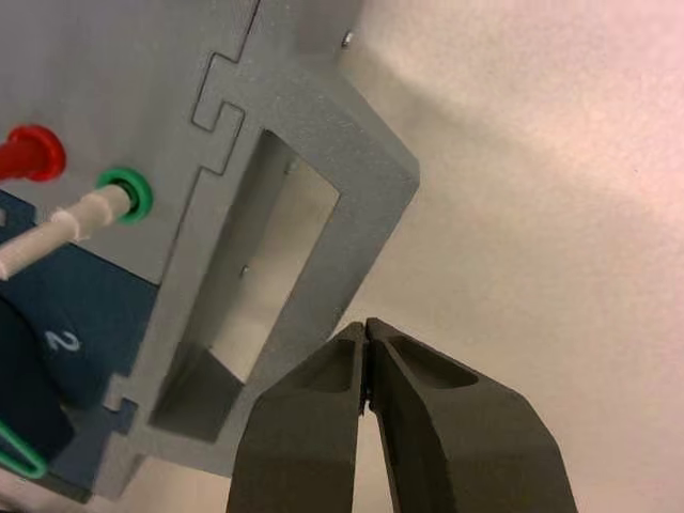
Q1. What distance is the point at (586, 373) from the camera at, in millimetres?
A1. Approx. 215 mm.

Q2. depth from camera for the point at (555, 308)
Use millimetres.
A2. Approx. 204 mm.

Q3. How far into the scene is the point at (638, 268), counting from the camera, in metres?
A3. Approx. 0.192 m.

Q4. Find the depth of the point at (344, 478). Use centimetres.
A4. Approx. 6.9 cm.

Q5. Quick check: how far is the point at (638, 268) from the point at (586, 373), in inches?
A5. Approx. 2.2 in.

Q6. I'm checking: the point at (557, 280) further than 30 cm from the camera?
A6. No.

